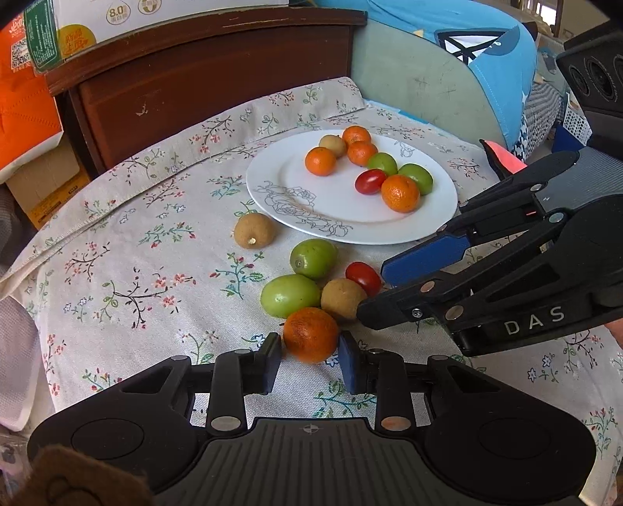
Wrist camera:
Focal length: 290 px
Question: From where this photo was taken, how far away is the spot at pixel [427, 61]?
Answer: 35.2 centimetres

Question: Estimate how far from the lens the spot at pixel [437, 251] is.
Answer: 15.6 centimetres

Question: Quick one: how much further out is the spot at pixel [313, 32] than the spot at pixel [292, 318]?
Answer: 18.0 centimetres

